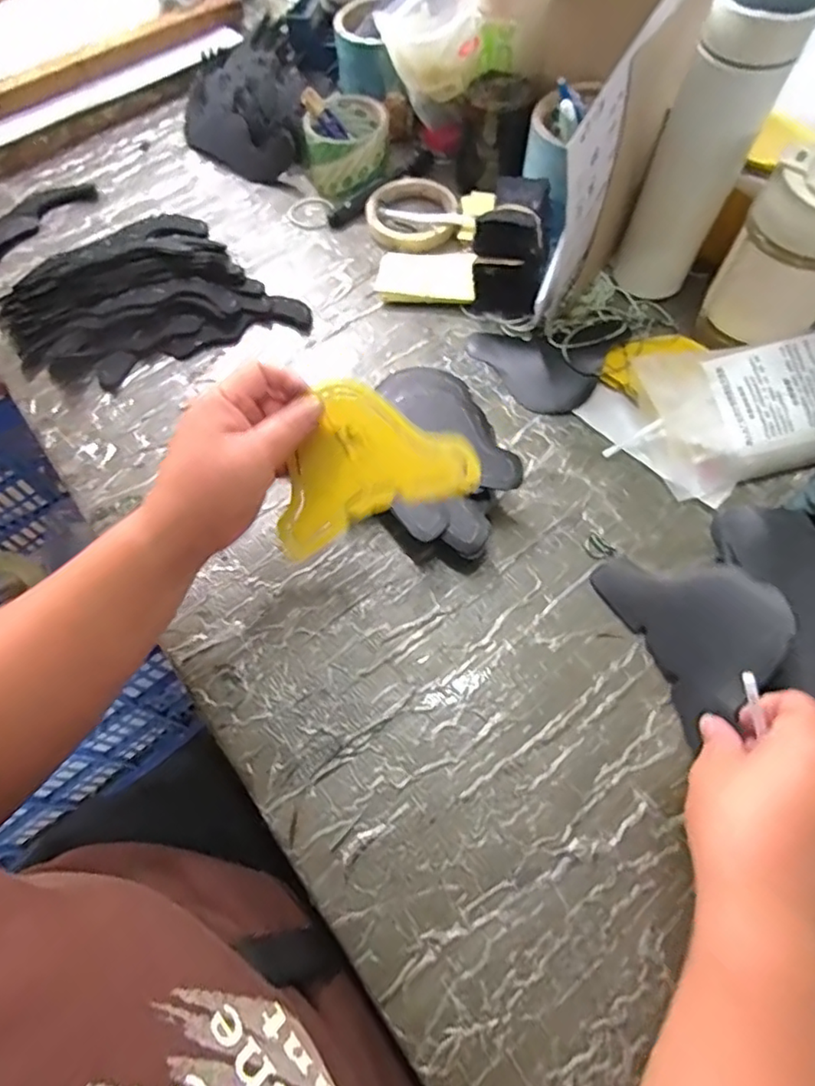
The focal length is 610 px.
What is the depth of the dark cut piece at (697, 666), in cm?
39.1
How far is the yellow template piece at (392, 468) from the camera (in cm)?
36.9
